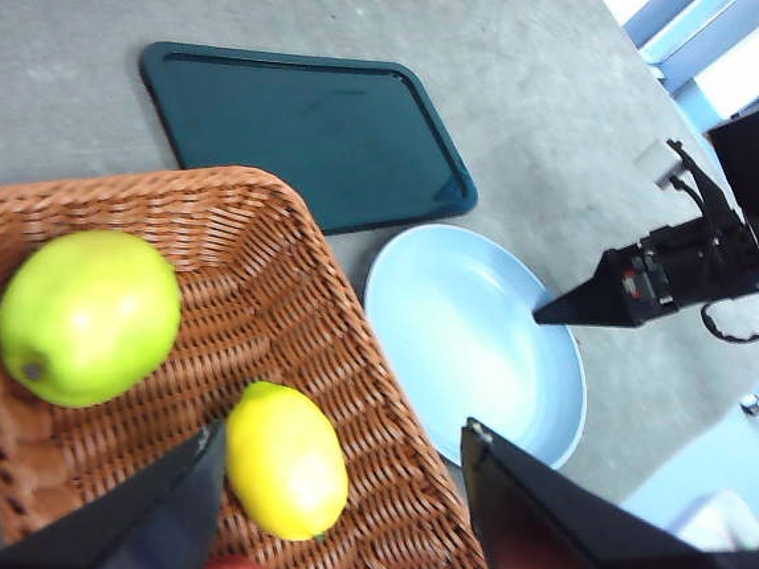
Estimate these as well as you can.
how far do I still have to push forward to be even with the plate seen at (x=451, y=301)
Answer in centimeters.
34.0
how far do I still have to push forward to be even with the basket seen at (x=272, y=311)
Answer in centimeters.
23.1
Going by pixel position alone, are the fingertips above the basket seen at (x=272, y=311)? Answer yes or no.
no
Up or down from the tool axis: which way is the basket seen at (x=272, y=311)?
down
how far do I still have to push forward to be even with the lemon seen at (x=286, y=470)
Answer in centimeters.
12.3
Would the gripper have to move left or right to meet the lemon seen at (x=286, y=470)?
left
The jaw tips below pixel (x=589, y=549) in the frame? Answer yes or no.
no
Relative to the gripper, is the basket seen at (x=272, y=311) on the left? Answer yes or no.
yes
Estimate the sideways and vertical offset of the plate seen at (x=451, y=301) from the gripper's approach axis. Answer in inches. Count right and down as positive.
3.3, 3.3
